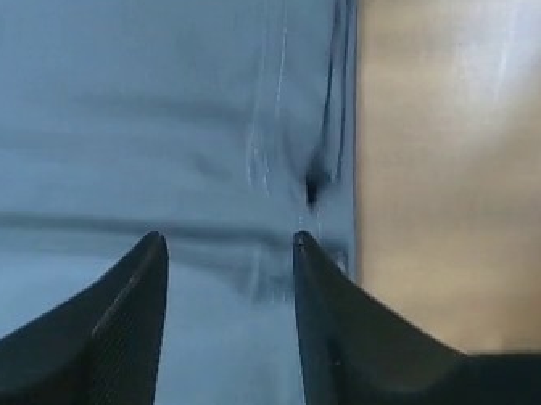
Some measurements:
(1) What's the sideways correction so the jaws line up with the grey t-shirt at column 23, row 63? (in centimeters) A rough figure will do. Count right as positive.
Solution: -7
(2) Compute the distance along the gripper's forward axis from the finger tips to the grey t-shirt at column 23, row 63. (in centimeters) A rough figure will do.
Solution: 9
